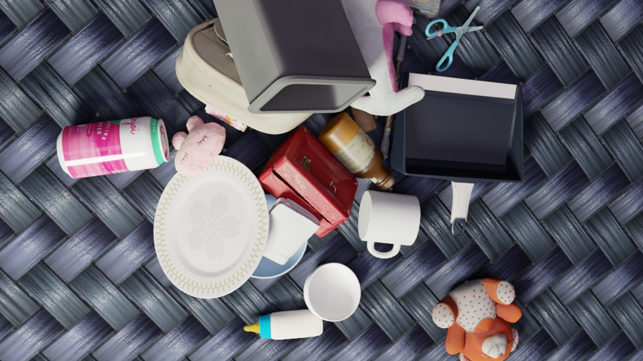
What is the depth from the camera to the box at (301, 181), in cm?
95.3
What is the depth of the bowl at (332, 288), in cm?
103.2
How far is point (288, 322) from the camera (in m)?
1.018
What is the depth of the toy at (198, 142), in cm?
95.1
